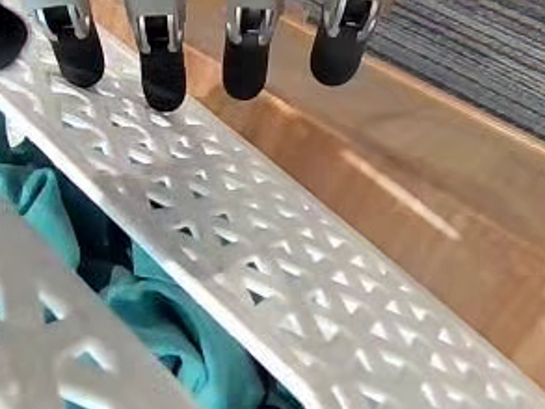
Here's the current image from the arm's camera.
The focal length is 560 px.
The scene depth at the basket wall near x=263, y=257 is 6 inches.
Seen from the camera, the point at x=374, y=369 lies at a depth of 6 inches.
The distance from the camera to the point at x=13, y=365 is 3 inches.
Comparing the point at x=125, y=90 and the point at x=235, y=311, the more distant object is the point at x=125, y=90.
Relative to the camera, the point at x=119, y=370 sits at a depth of 4 inches.
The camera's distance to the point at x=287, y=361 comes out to 5 inches.
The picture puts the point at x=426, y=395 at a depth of 6 inches.
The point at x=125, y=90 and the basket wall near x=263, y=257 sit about 3 inches from each other.
